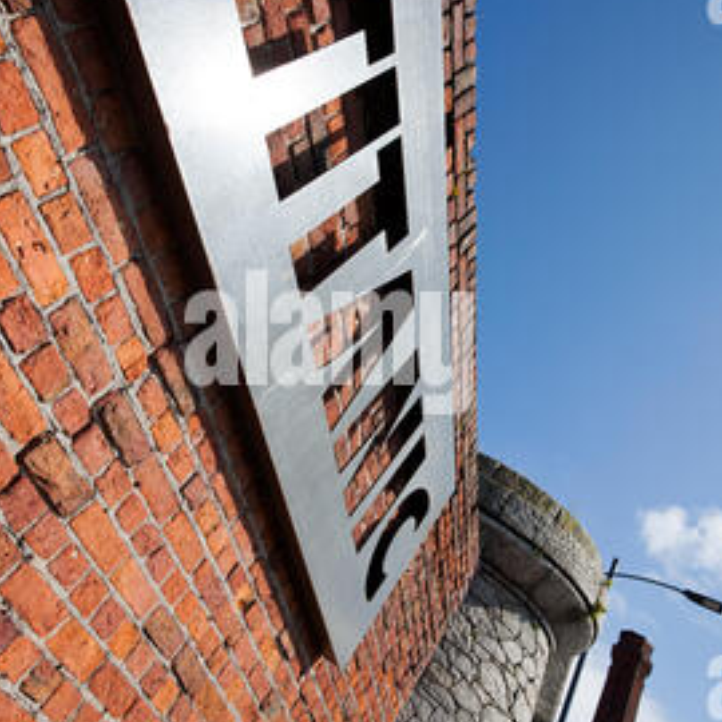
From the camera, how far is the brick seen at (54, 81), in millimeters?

Estimated at 1134 millimeters.

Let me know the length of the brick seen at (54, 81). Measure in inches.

Approximately 8.6 inches.

